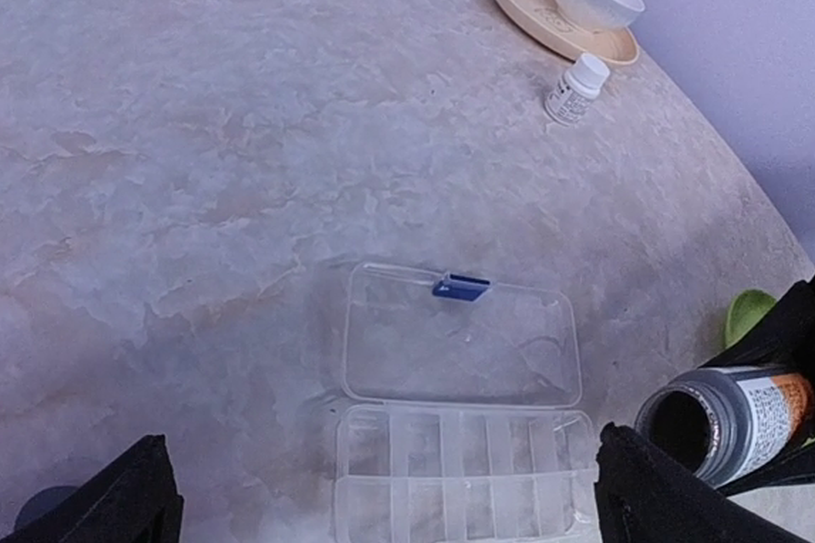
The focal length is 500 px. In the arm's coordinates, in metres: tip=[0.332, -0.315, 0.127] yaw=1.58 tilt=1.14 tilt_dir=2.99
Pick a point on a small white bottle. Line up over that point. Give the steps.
Small white bottle: at (579, 87)
Going straight down, the gripper lands at: (296, 506)
Gap right in the image ≈ 0.194 m
Gap up in the image ≈ 0.289 m
Image right, in the arm's axes = (cos(yaw), sin(yaw)) = (cos(1.58), sin(1.58)) = (-0.009, 1.000)
Image up, in the arm's axes = (-sin(yaw), cos(yaw)) = (-1.000, -0.009)
Move = gap right × image right + gap up × image up = 0.194 × (-0.009, 1.000) + 0.289 × (-1.000, -0.009) = (-0.291, 0.191) m
Goal = tip + move = (0.332, -0.315) + (-0.291, 0.191) = (0.041, -0.124) m
Distance to move = √((-0.291)² + 0.191²) = 0.348 m
Lined up before the move (within 0.02 m)? 0.348 ≥ 0.02, so no
